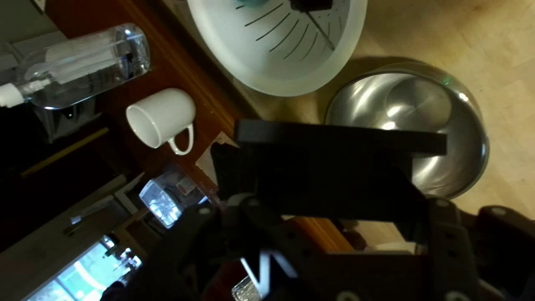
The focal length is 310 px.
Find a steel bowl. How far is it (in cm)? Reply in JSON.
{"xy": [406, 97], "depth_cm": 49.1}
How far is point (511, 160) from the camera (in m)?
0.454
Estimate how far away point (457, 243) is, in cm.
9.1
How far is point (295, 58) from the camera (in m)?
0.452
